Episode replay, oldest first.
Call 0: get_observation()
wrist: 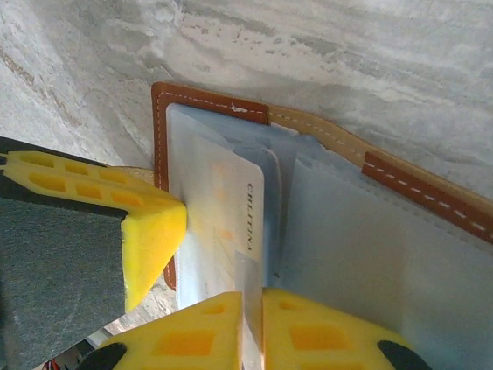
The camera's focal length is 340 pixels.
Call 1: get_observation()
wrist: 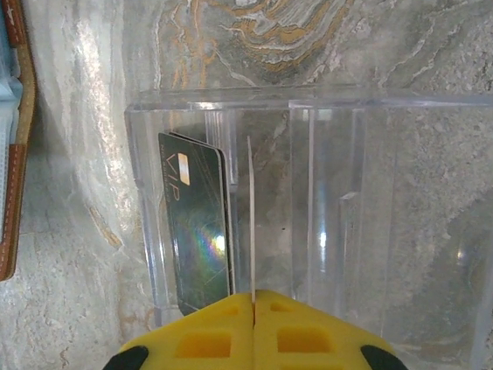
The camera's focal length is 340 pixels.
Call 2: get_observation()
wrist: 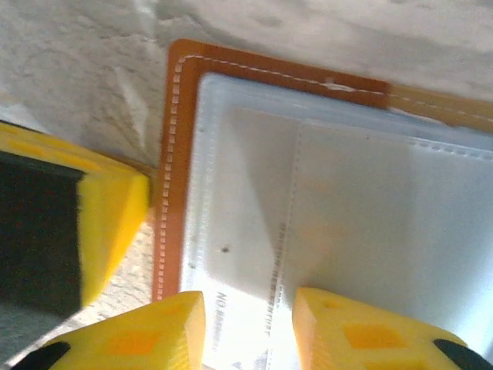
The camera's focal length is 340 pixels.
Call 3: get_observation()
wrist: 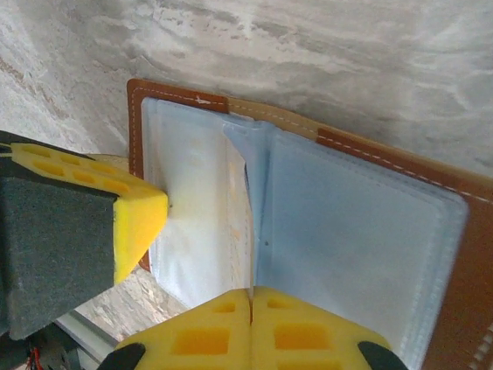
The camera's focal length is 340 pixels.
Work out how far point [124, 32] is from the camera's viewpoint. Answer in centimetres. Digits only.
15.3
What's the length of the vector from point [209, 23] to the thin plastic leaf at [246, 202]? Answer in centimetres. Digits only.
6.7
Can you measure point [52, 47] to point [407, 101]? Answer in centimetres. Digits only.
19.2
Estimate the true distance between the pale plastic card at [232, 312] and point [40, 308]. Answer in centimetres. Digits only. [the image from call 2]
5.4
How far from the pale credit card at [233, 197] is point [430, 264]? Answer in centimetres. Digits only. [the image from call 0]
5.2
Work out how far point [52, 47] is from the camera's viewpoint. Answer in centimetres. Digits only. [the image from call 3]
19.1
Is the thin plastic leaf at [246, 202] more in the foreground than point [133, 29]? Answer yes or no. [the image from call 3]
yes
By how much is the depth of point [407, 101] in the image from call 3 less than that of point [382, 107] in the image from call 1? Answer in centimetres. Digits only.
4.2
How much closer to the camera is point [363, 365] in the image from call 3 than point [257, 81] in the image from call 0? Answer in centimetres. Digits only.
5.2
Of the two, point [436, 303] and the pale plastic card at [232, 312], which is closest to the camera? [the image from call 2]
point [436, 303]
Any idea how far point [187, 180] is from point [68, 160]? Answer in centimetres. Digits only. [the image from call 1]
7.6
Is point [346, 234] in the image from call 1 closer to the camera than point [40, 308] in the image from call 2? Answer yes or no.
no
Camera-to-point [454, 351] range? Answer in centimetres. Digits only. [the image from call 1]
16.2
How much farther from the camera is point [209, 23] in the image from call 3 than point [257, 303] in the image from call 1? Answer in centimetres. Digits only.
4.3
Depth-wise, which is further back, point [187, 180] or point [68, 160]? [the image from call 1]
point [68, 160]
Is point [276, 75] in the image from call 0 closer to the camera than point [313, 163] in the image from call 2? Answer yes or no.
no
